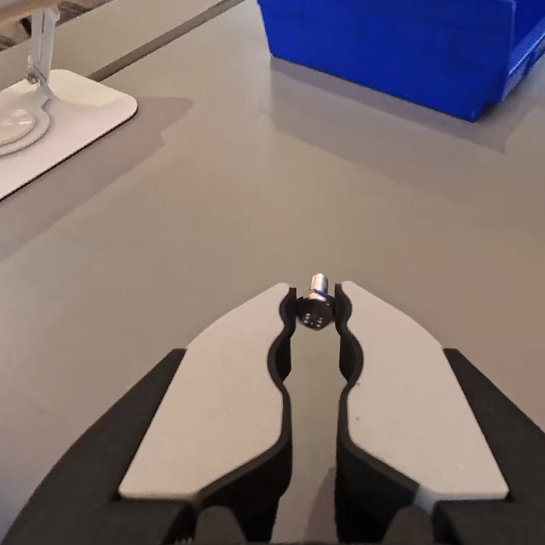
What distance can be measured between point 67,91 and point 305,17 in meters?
0.276

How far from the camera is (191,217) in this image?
1.092ft

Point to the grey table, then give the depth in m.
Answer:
(404, 216), 0.302 m

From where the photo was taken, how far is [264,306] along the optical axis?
0.365 feet

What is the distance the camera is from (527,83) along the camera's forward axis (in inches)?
15.72

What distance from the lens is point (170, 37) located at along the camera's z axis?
0.556m

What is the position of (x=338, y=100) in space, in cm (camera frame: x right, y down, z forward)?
(7.5, -18.0, 41.9)

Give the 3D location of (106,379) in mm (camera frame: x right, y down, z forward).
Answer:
(-103, 71, 248)

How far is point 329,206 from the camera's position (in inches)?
12.60

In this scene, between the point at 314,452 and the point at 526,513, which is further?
the point at 314,452

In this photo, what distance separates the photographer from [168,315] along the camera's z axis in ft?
0.893

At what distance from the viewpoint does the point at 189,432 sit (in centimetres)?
7.2

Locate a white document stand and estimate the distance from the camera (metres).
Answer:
[3,138], 0.418 metres

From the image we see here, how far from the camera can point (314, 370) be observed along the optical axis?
0.230 m

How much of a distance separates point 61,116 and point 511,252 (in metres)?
0.459

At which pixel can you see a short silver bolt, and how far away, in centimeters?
[315, 305], 13.0 centimeters

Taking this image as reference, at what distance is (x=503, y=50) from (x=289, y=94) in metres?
0.213

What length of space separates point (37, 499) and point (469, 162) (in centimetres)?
37.1
